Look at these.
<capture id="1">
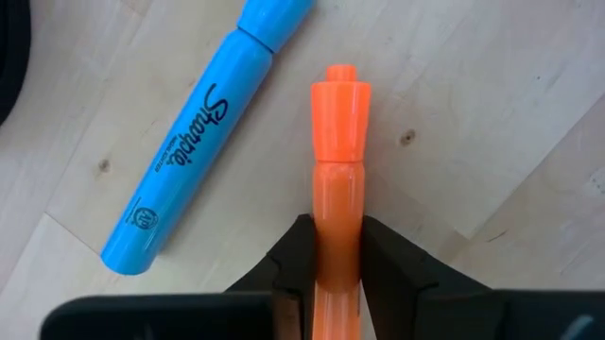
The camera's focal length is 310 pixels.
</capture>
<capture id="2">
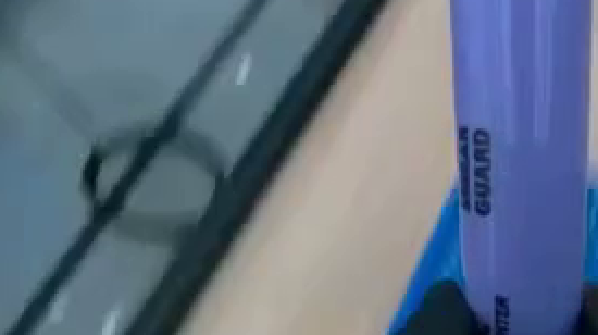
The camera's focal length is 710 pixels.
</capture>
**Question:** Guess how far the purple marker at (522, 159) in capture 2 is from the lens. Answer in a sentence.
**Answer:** From where the picture was taken, the purple marker at (522, 159) in capture 2 is about 7.8 centimeters away.

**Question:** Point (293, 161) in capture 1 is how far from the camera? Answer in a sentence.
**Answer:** The camera is separated from point (293, 161) in capture 1 by 9.4 centimeters.

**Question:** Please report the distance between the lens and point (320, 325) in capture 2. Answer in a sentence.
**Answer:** Along the camera's viewing axis, point (320, 325) in capture 2 is 37.5 centimeters out.

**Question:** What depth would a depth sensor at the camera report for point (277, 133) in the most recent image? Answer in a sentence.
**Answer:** The image puts point (277, 133) in the most recent image at a depth of 44.8 centimeters.

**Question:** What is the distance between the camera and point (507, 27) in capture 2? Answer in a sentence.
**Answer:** Along the camera's viewing axis, point (507, 27) in capture 2 is 7.6 centimeters out.

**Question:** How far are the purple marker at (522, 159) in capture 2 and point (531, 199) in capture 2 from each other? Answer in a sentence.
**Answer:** From the purple marker at (522, 159) in capture 2 to point (531, 199) in capture 2 it is 0.5 centimeters.

